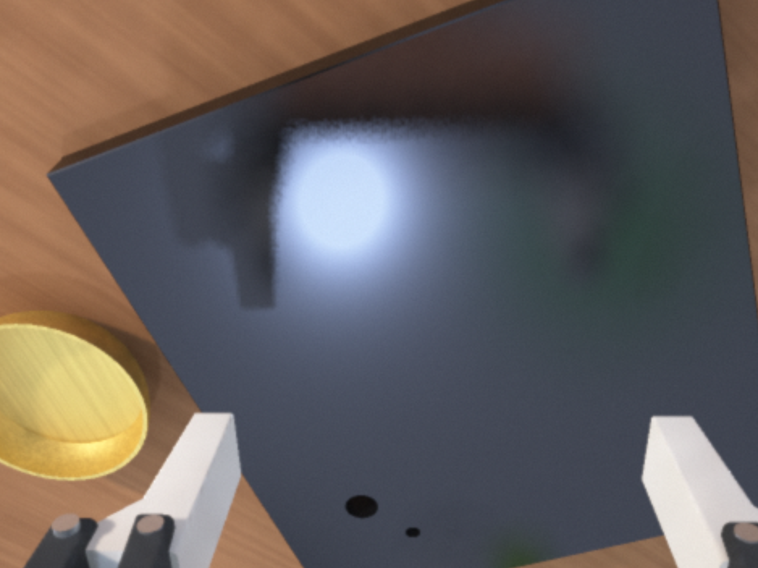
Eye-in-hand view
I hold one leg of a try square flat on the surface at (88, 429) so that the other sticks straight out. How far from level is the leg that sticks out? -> 90°.
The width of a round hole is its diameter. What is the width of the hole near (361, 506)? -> 0.4 inches.
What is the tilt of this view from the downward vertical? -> 31°.
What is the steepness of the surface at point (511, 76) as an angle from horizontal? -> 0°.
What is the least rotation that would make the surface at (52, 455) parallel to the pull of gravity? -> 19°.
